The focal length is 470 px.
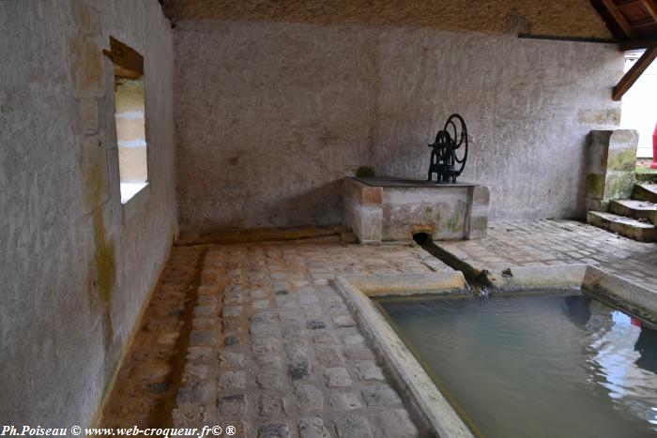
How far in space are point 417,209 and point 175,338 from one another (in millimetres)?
3464

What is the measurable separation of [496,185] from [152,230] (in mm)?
5056

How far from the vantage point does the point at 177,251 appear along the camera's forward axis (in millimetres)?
5215

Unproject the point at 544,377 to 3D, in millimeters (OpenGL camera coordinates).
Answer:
(1369, -1004, -2953)

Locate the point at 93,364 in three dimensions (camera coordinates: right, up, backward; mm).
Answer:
(-1070, -662, -2125)

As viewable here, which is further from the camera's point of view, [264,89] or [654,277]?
[264,89]

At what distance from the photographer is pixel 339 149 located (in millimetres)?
6344

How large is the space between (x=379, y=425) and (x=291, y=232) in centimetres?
399

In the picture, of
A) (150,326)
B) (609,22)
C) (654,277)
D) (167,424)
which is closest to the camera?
(167,424)

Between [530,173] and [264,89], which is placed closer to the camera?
[264,89]

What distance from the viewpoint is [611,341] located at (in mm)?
3479

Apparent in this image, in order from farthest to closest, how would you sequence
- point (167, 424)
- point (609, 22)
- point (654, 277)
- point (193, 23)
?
point (609, 22) > point (193, 23) > point (654, 277) > point (167, 424)

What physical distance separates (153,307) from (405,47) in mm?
4726

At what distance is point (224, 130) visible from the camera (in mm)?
5996

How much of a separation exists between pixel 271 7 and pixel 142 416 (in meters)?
5.04

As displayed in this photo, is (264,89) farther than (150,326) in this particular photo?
Yes

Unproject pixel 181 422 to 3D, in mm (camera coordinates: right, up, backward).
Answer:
(-673, -933, -2139)

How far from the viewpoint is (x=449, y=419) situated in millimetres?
2166

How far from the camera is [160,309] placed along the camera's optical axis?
137 inches

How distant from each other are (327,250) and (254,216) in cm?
142

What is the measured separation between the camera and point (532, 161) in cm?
707

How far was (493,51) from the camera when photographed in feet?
21.7

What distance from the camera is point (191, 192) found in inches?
237
